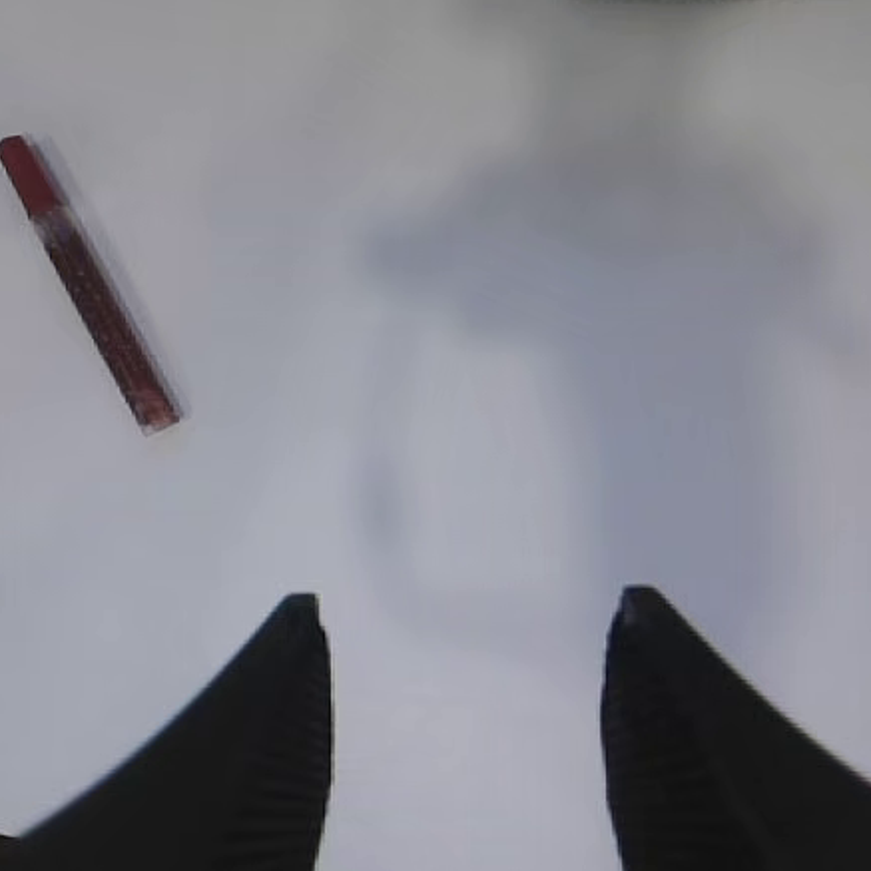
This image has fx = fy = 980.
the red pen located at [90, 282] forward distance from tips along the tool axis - 27.3 centimetres
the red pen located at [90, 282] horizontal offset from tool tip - left by 13.9 centimetres
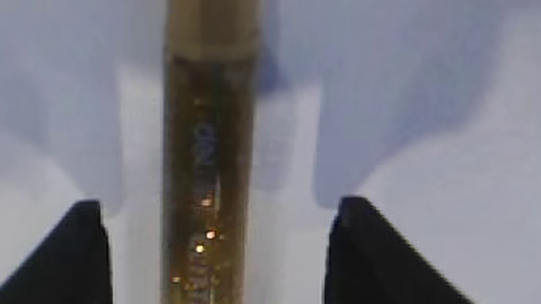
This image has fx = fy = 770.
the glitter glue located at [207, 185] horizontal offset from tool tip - left by 0.1 centimetres
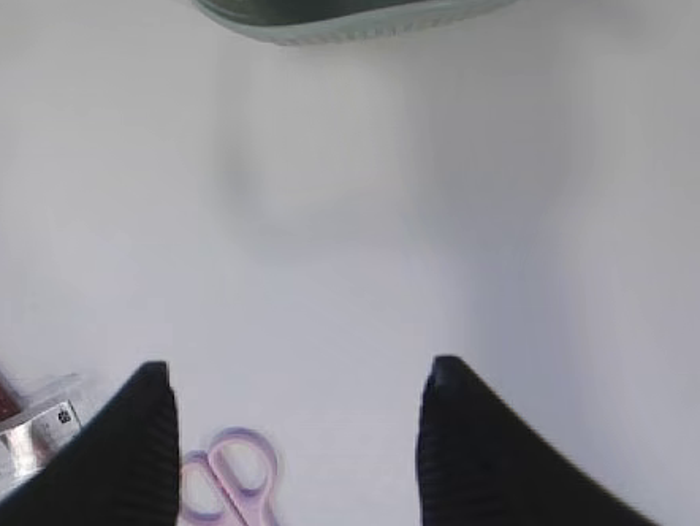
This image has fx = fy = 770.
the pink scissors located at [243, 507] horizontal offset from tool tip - left by 2.1 centimetres
